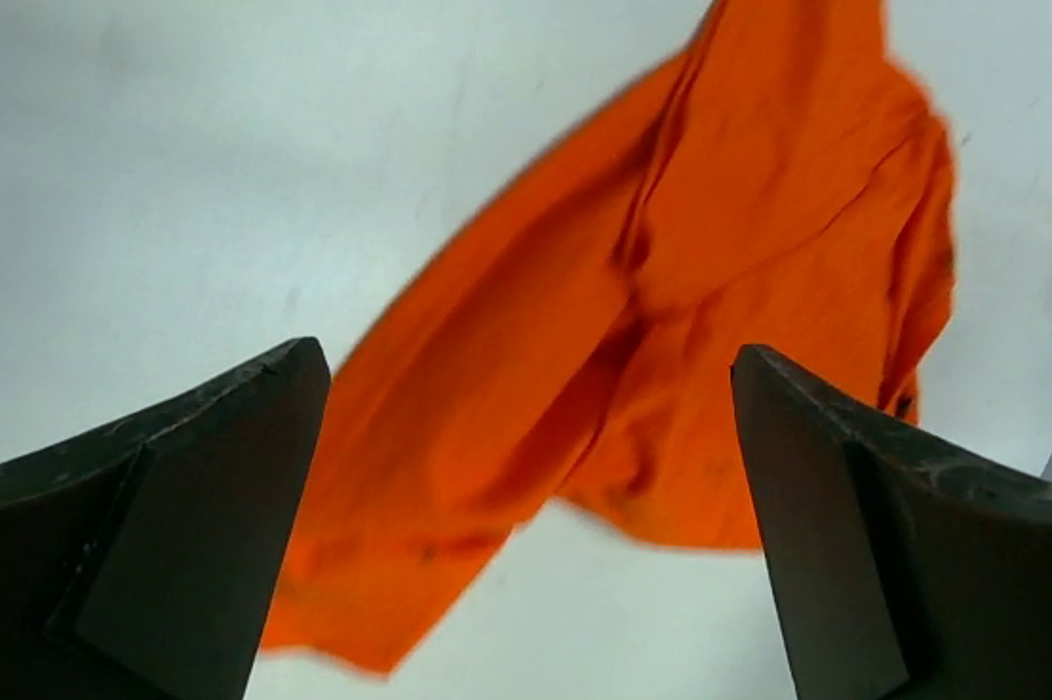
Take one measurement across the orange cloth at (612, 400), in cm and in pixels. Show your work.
Physical span ≈ 40.0 cm
Endpoints: (354, 663), (917, 91)
Span in the image = √((917 − 354)² + (663 − 91)²) = 803 px
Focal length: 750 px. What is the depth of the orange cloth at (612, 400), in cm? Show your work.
Distance = focal length × physical span ÷ span in the image = 750 × 40.0 ÷ 803 = 37.4 cm
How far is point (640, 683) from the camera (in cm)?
47.4
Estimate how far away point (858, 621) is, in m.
0.088
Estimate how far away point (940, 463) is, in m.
0.085
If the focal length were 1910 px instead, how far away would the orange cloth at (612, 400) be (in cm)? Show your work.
Distance = focal length × physical span ÷ span in the image = 1910 × 40.0 ÷ 803 = 95.1 cm
